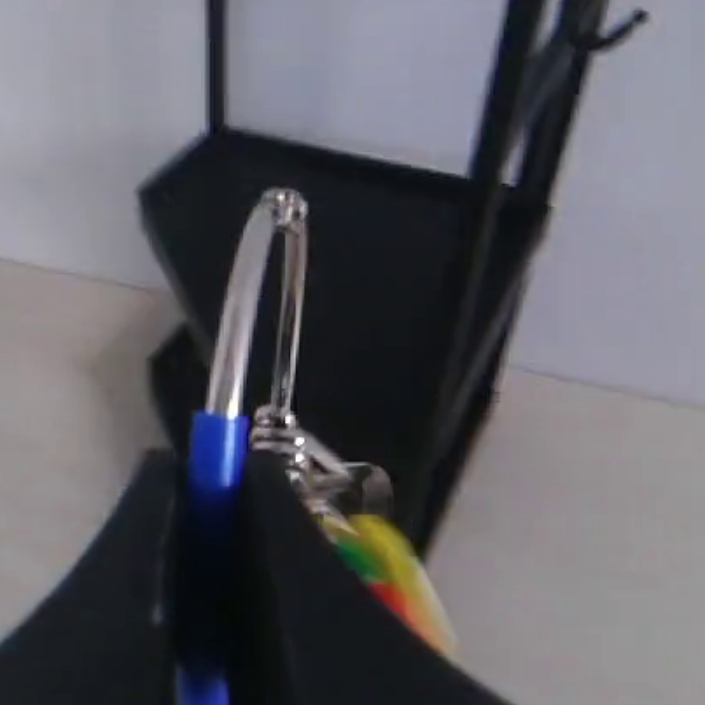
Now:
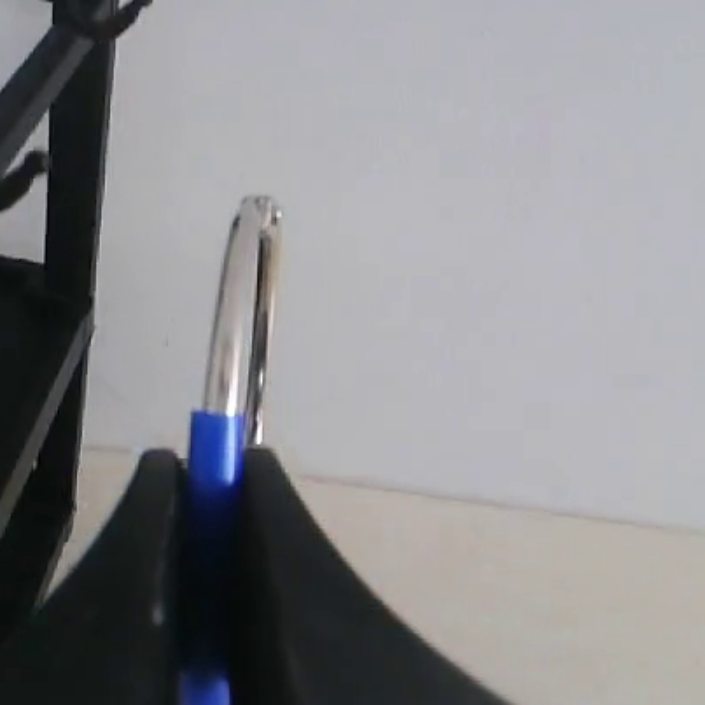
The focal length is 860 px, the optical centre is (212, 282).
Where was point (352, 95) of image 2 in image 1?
out of view
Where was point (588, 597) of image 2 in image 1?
out of view
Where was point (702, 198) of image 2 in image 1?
out of view
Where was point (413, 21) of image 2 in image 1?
out of view
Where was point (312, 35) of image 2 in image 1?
out of view
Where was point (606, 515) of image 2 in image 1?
out of view
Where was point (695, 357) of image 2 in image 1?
out of view
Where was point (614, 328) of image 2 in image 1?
out of view
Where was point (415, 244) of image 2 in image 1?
out of view
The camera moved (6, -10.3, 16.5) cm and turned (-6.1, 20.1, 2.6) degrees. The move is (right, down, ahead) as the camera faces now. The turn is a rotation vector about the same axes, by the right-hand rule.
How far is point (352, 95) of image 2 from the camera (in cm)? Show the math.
Same point in image 1: out of view, so can't triangulate
Estimated depth ≈ 37.7 cm
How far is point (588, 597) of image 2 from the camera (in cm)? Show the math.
Same point in image 1: out of view, so can't triangulate
Estimated depth ≈ 51.7 cm
